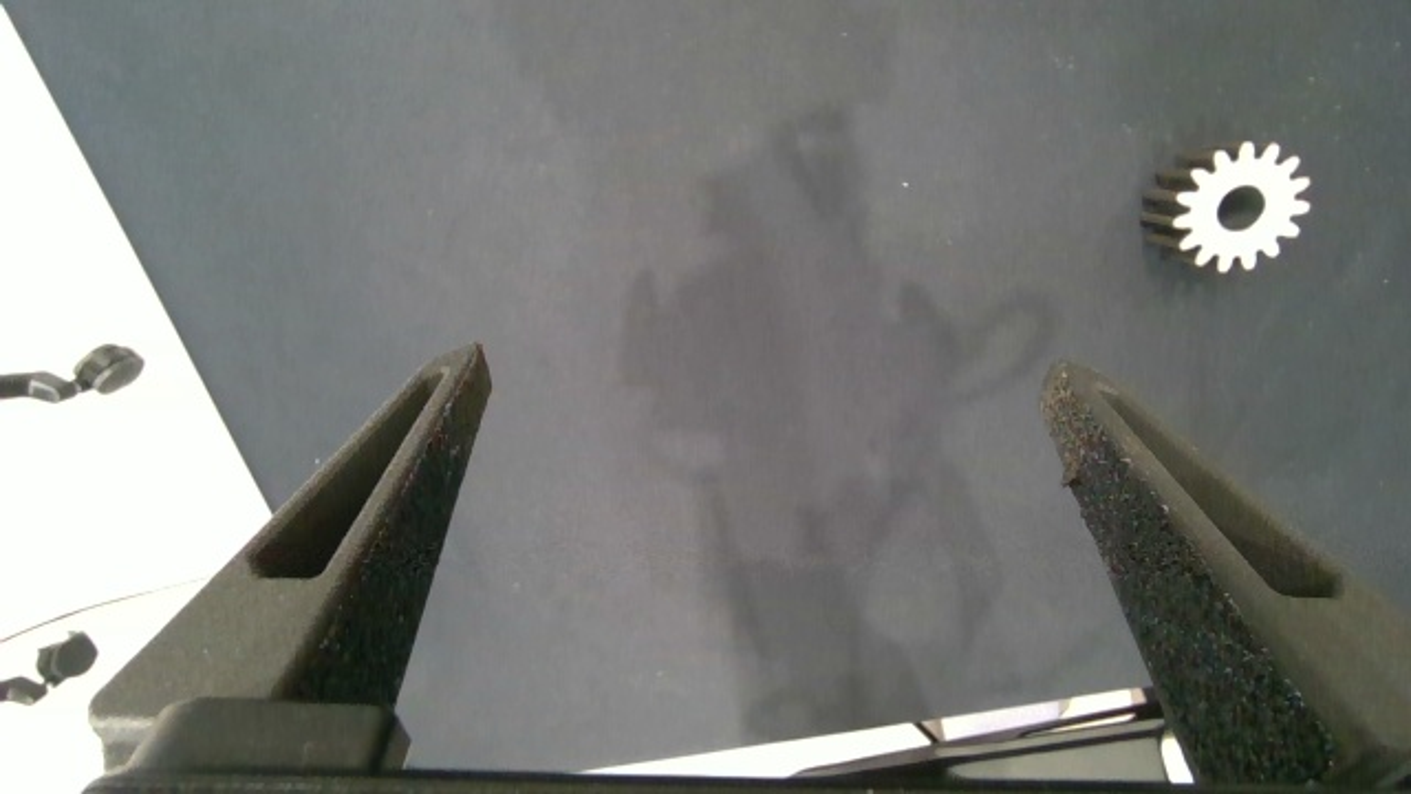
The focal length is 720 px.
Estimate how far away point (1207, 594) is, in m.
0.08
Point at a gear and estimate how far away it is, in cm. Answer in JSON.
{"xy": [1222, 208], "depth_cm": 25.5}
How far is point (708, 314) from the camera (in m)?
0.30
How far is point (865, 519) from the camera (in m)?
0.32
